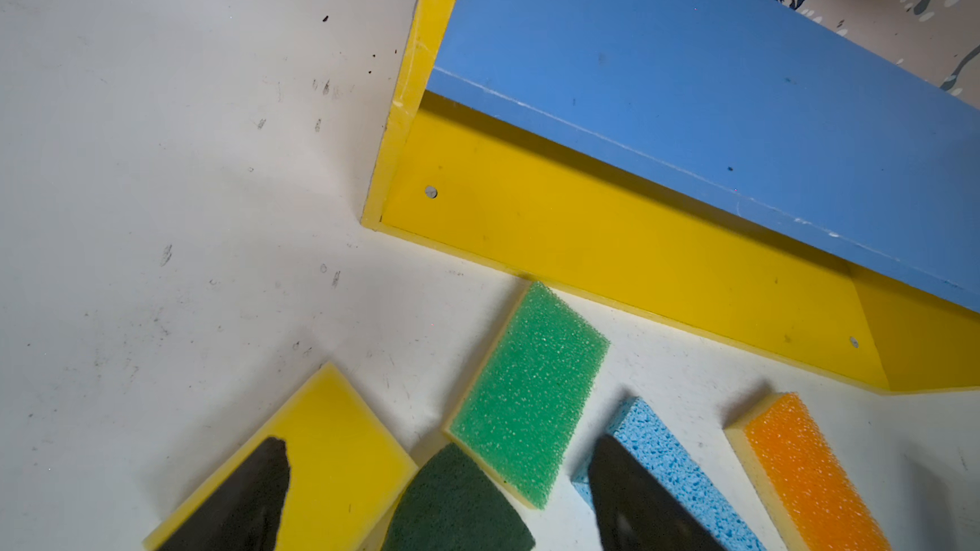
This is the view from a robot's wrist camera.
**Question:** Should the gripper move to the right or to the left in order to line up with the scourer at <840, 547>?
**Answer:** right

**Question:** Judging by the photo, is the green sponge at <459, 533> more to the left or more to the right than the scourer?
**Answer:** left

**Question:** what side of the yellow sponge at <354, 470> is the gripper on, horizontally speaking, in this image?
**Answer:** right

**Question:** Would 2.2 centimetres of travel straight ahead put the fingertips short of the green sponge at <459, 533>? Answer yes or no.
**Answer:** yes

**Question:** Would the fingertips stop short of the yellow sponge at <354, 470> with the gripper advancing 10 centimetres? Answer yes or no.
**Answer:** no

